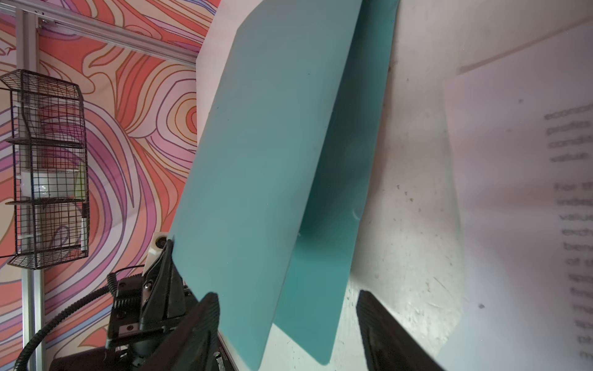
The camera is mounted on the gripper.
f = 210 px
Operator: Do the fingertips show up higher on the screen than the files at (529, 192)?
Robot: No.
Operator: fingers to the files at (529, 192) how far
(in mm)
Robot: About 117 mm.
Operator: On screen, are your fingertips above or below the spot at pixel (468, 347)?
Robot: Above.
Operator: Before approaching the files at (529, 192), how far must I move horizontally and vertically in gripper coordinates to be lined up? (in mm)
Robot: Right by 107 mm, then up by 44 mm.
